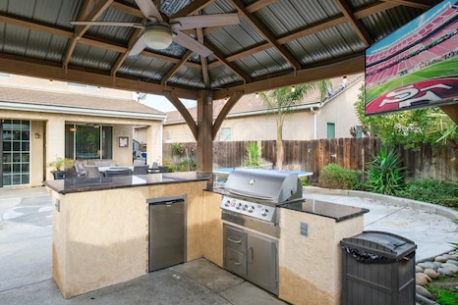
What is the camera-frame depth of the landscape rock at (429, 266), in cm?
415.6
